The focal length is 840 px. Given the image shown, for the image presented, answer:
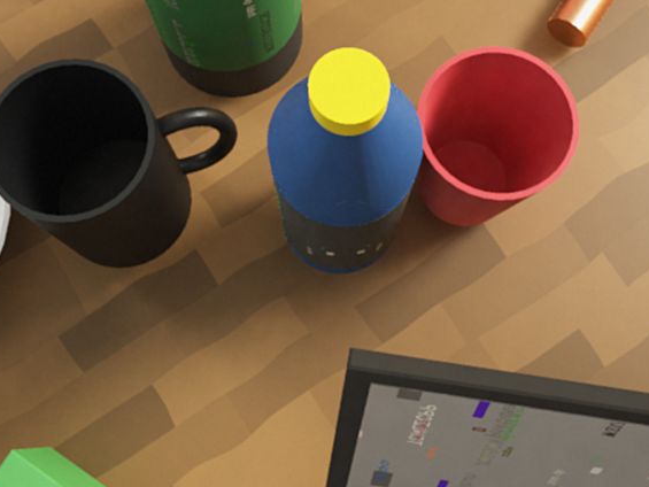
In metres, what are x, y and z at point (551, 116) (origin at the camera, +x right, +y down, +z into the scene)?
(0.118, -0.066, 0.430)

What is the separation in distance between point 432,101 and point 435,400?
189 millimetres

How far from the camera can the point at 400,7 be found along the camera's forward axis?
0.534 metres

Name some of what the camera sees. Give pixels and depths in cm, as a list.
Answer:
- mug (91, 155): 50.8 cm
- bottle (344, 161): 33.5 cm

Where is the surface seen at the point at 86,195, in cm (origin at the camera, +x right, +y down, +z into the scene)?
(-14.2, -2.9, 50.3)

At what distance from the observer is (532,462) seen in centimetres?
32.6

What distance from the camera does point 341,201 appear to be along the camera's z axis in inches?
13.91

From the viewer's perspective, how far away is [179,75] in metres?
0.523

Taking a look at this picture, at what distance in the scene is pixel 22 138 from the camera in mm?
433

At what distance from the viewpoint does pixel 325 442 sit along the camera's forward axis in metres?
0.477

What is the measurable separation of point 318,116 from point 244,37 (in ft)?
0.499

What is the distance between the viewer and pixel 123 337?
0.489 metres

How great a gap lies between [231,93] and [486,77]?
0.162m

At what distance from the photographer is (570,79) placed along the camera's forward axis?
1.717 feet
